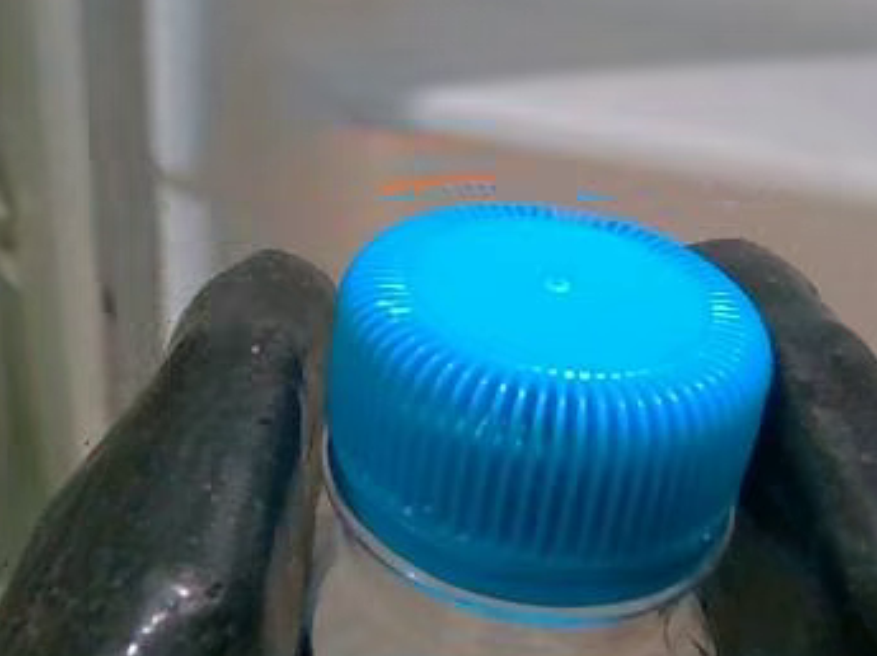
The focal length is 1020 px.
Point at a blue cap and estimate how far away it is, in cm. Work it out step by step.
Position in the image: (552, 375)
Opposite edges: (331, 369), (751, 445)
Size in pixels = sqrt((751 - 331)**2 + (445 - 369)**2) = 427 px
Actual size ~ 2.9 cm
Distance = focal length * actual size / size in pixels = 1020 * 2.9 / 427 = 6.9 cm
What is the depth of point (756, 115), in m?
0.181
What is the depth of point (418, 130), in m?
0.180
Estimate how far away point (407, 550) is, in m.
0.067
